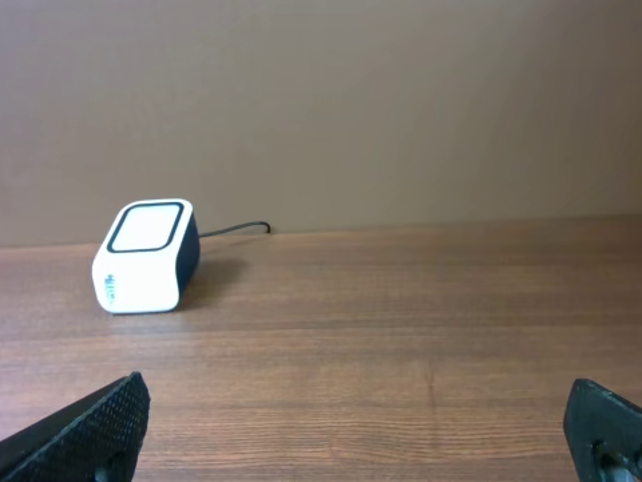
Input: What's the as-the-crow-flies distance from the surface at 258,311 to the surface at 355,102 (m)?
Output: roughly 0.294 m
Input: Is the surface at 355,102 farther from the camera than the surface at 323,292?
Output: yes
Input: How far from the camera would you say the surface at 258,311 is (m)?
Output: roughly 0.469 m
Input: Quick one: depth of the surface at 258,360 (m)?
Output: roughly 0.397 m
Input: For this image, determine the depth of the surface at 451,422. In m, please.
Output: roughly 0.310 m
